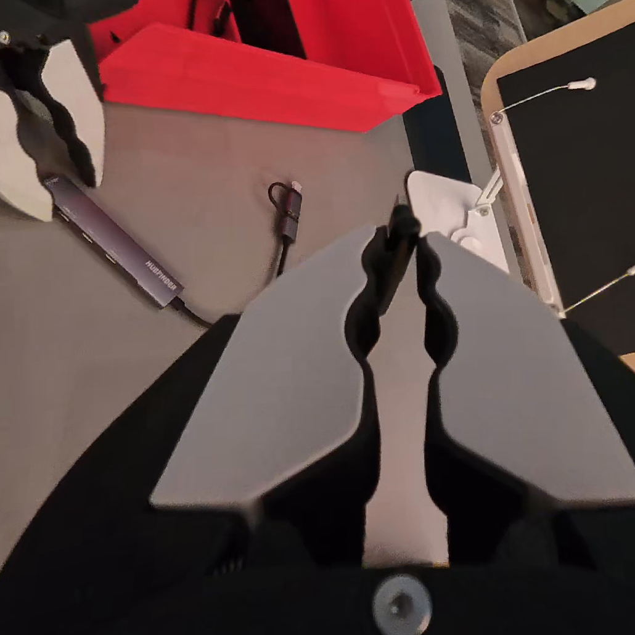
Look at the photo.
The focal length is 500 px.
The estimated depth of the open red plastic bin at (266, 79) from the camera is 0.373 m.
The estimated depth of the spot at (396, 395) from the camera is 0.464 m.
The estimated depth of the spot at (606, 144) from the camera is 0.388 m.
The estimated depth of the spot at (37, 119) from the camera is 0.349 m.
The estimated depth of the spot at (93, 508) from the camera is 0.073 m.
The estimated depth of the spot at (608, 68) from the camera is 0.389 m.
